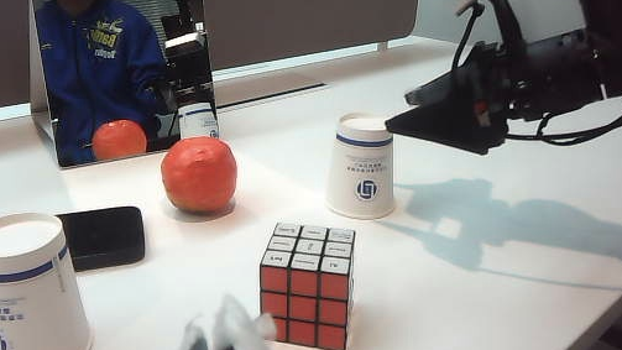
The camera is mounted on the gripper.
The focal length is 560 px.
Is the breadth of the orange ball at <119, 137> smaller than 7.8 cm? yes
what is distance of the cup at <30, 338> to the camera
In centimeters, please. Around 32.6 cm.
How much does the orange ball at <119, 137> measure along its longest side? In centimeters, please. I'd say 6.2 cm.
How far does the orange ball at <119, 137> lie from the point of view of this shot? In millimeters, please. Its depth is about 654 mm.
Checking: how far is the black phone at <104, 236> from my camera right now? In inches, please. 18.6 in.
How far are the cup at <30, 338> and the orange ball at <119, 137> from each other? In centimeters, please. 34.8 cm
